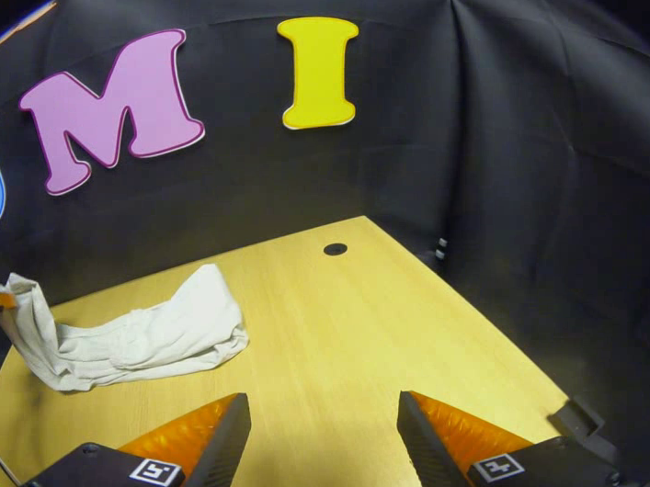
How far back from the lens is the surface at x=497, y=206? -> The depth is 0.608 metres.
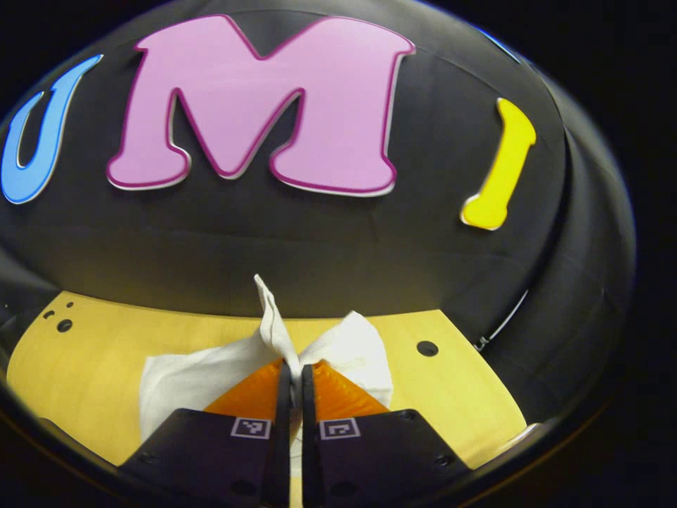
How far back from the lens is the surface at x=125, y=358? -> The depth is 0.235 metres.
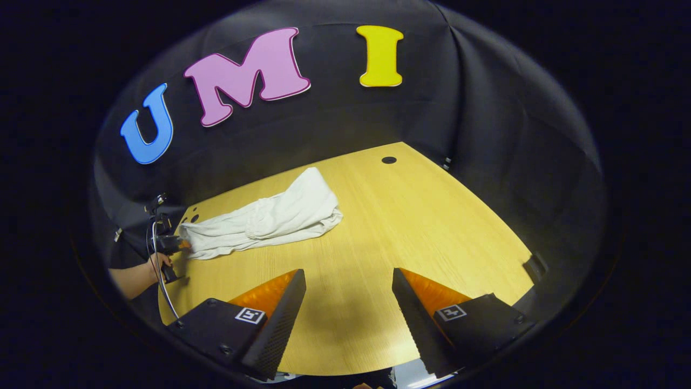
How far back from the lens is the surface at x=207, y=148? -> The depth is 0.431 metres.
